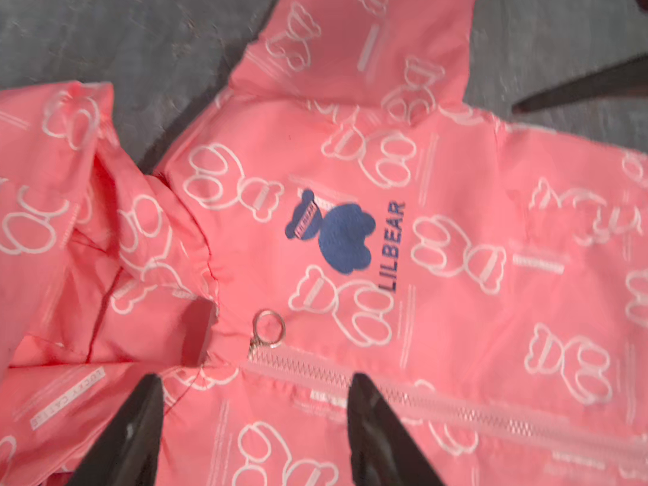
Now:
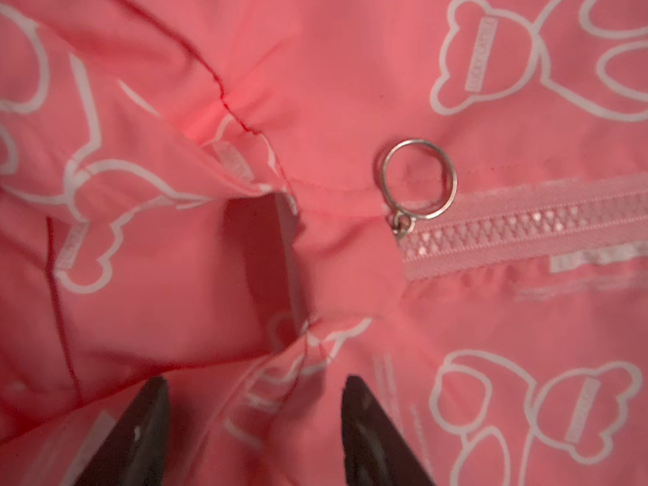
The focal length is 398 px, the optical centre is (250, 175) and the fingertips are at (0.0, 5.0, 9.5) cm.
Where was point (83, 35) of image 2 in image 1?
[174, 220]
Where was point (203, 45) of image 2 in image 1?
[210, 241]
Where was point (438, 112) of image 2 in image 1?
[289, 307]
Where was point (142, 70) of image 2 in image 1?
[187, 239]
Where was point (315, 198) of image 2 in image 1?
[226, 314]
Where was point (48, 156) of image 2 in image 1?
[146, 252]
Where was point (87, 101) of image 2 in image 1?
[168, 242]
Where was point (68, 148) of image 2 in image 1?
[154, 253]
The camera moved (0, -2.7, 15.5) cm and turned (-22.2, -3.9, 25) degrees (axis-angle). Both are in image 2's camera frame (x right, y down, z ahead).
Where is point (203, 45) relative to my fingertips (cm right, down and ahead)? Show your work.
In image 1: (210, 241)
Lens distortion: small, but non-square pixels can throw off triangulation
Depth ≈ 9.5 cm
Right of the camera ≈ -1.1 cm
Down from the camera ≈ -2.9 cm
From the fingertips = (right, down, depth) - fingertips = (-1.1, -2.9, 9.5) - (0.0, 5.0, 9.5) = (-1.1, -7.9, 0.0) cm
If I closed now, would that point be between the fingertips? no
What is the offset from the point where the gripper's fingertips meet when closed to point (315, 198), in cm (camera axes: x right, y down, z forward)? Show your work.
In image 1: (226, 314)
Lens distortion: small, but non-square pixels can throw off triangulation
Depth ≈ 10.4 cm
Right of the camera = (x - centre x) × depth / focal length = (315 - 250) × 10.4 / 398 = 1.7 cm
Down from the camera = (y - centre y) × depth / focal length = (198 - 175) × 10.4 / 398 = 0.6 cm
From the fingertips = (right, down, depth) - fingertips = (1.7, 0.6, 10.4) - (0.0, 5.0, 9.5) = (1.7, -4.4, 0.9) cm
If I closed now, would that point be between the fingertips? no
